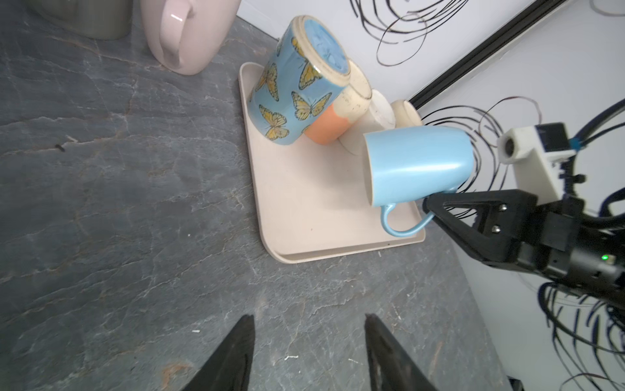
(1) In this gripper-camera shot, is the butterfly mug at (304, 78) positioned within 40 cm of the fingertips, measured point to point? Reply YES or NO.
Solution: YES
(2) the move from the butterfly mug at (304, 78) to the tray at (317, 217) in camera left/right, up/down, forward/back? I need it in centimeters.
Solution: 1.6 to the right / 13.9 down / 7.2 forward
